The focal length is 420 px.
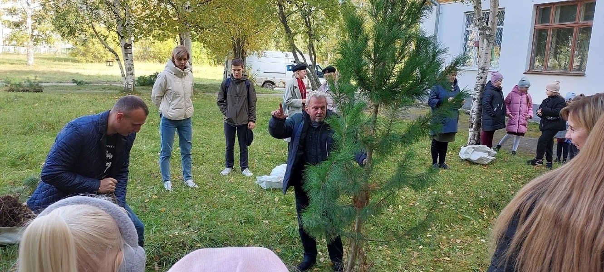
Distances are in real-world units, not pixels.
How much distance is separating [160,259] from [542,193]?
3.05 metres

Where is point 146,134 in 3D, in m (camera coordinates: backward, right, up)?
(-8.66, -3.22, 0.02)

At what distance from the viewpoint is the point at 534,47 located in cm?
1230

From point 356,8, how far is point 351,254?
1684 millimetres

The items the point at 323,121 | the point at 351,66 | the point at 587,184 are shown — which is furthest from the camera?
the point at 323,121

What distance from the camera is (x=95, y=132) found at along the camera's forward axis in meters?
2.74

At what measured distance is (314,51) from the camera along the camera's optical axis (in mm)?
11969

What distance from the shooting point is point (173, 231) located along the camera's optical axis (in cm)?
386

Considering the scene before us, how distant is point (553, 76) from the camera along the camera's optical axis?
454 inches

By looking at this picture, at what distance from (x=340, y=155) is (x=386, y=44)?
70 centimetres

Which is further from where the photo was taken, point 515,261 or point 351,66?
point 351,66

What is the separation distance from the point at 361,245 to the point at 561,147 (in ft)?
21.1

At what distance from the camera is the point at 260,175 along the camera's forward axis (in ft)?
20.1

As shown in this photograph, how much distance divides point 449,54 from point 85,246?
85.4 inches

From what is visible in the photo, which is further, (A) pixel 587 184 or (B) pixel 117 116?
(B) pixel 117 116

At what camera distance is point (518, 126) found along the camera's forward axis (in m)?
7.57

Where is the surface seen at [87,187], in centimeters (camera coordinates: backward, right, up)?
(-268, -138, -33)

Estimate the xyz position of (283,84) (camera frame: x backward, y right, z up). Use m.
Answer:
(-26.75, -1.19, 3.33)

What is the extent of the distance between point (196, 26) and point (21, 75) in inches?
637

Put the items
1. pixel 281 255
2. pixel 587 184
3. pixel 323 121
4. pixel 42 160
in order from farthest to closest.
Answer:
pixel 42 160
pixel 281 255
pixel 323 121
pixel 587 184

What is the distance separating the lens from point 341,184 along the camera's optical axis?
2484 mm

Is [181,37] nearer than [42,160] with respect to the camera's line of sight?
No

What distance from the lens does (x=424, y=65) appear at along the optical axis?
96.0 inches
